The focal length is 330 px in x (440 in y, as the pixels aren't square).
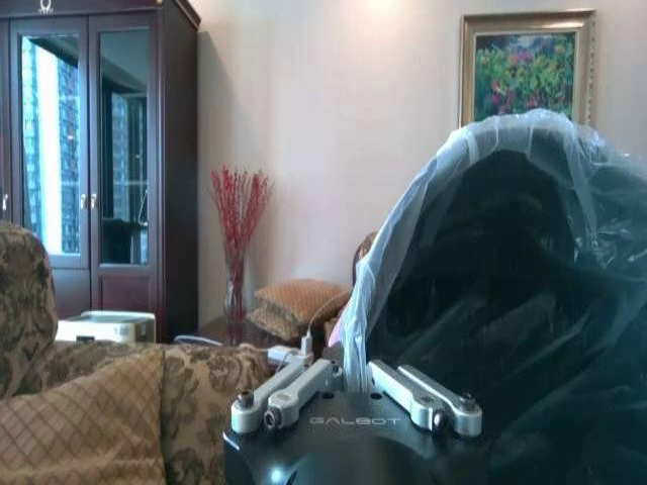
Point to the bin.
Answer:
[511,304]

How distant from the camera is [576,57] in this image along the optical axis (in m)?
2.04

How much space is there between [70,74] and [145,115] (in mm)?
535

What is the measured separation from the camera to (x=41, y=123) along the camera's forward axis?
203.7 cm

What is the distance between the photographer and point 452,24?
2138 mm

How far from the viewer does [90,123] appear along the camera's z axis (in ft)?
6.44

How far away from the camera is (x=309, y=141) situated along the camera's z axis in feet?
7.36

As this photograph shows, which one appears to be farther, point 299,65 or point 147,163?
point 299,65

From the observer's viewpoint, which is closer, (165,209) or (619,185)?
(619,185)

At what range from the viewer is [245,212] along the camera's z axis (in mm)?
2180

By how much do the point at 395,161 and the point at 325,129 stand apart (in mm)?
501

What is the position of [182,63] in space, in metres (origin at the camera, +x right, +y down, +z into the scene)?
(-0.938, -0.882, 2.115)

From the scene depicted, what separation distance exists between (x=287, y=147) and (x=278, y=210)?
1.093 feet

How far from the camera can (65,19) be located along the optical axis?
195.6cm

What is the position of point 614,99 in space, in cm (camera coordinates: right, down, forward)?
(178.1, -67.9, 203.7)

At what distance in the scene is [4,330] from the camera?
2.694 ft

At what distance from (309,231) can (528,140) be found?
202.4 cm

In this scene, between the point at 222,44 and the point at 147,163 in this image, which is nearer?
the point at 147,163
